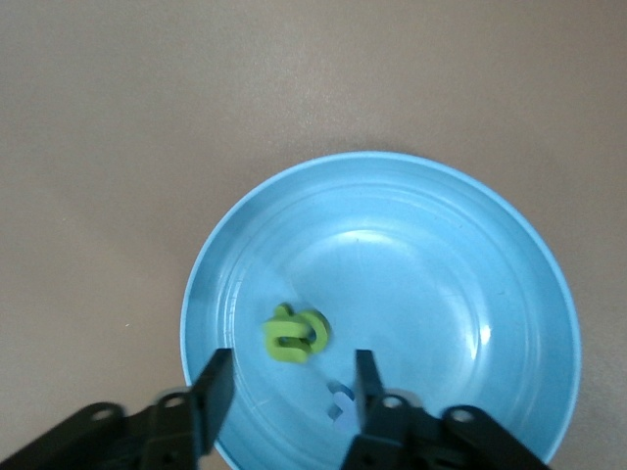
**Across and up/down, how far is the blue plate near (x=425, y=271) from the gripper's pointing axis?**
Right 68 mm; up 41 mm.

